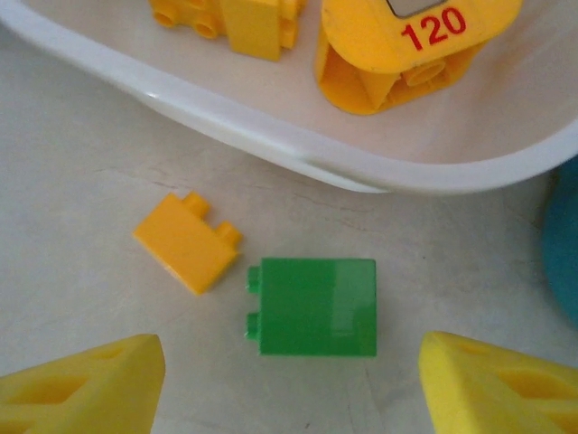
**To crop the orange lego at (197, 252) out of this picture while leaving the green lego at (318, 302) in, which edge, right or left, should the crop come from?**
Left

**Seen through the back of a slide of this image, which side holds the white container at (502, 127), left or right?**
Left

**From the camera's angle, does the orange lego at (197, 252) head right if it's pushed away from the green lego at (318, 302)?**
No

